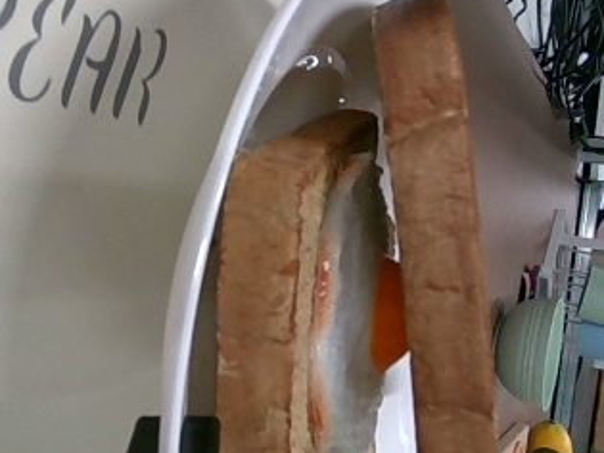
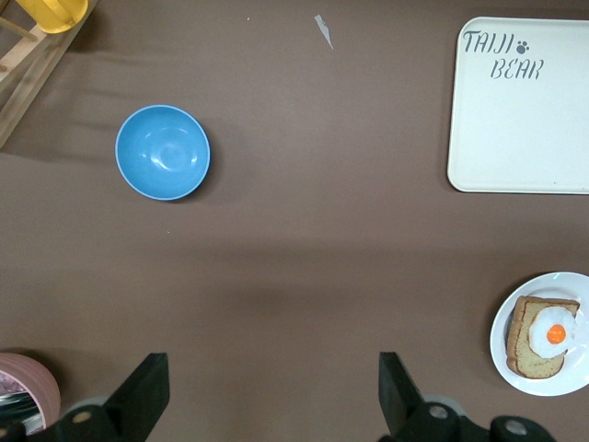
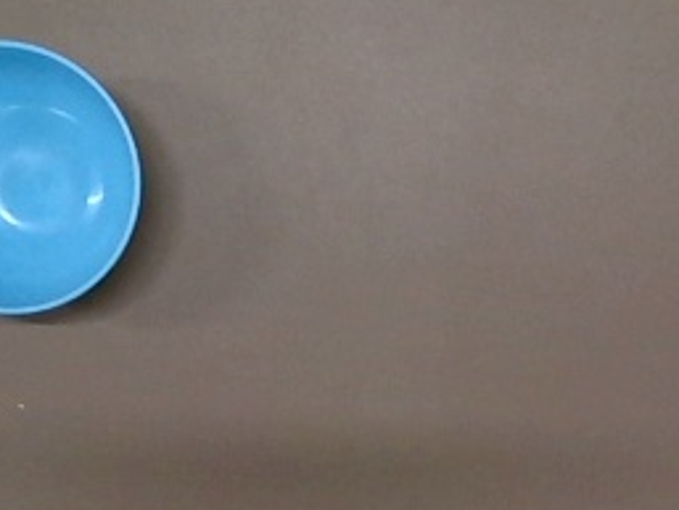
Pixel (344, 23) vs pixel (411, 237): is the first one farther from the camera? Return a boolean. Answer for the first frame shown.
True
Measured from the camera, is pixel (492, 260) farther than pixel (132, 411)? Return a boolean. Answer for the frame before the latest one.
True
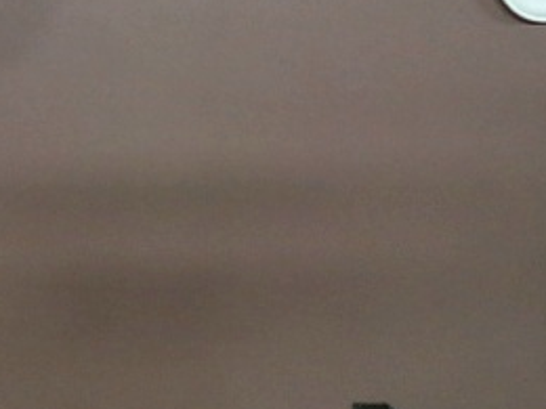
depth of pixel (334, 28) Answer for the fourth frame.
Around 573 millimetres.
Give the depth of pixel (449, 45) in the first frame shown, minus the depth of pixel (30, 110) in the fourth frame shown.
-394 millimetres.
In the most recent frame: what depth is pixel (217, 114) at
Around 578 millimetres.
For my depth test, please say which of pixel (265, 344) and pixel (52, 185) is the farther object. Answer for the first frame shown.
Pixel (52, 185).
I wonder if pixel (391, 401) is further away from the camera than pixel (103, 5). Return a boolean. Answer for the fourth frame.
True
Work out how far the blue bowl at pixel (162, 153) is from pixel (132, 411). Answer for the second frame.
Around 484 millimetres.
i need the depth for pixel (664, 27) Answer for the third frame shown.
Around 570 millimetres.
